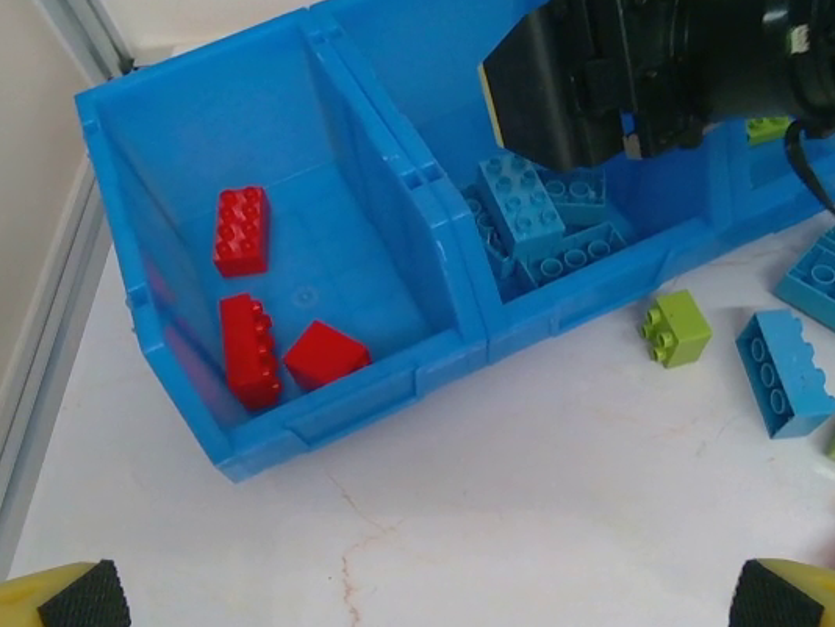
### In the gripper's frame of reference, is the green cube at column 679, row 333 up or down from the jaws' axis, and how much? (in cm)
5.7cm down

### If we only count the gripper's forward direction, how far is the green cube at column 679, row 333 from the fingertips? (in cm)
Roughly 23.8cm

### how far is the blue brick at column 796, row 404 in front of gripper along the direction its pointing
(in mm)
Roughly 199mm

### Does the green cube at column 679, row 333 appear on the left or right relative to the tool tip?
Right

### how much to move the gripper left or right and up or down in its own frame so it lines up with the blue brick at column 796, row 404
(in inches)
7.4in right; 3.1in down

